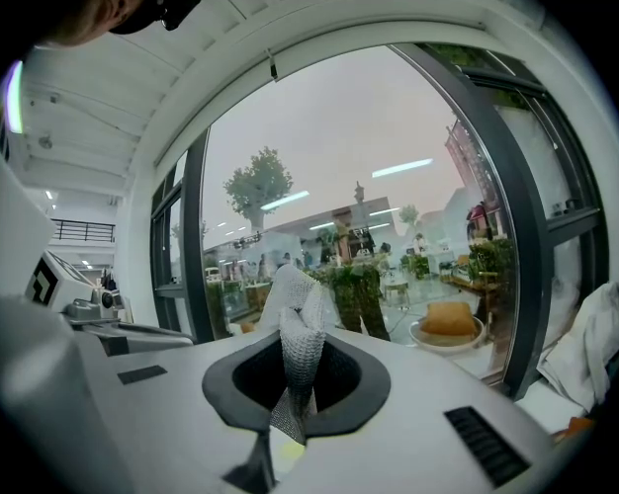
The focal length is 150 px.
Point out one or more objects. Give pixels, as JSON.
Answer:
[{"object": "cloth", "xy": [296, 323]}]

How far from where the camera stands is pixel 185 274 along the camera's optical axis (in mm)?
723

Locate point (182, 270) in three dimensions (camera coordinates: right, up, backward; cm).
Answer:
(-76.5, -14.0, -72.9)

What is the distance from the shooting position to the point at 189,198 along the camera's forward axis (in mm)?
809

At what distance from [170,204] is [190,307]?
883mm

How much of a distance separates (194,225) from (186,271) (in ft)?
0.98

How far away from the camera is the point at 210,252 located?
88.7 cm

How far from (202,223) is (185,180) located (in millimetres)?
338

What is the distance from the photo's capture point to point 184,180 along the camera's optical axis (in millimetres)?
795

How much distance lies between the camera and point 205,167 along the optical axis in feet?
3.13

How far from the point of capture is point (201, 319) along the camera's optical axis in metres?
0.74

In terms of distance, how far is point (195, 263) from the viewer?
2.598ft

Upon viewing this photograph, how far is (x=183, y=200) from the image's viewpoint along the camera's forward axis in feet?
2.54

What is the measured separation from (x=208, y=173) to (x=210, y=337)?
1169 millimetres

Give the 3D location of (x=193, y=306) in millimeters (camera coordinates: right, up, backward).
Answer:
(-694, -359, -720)
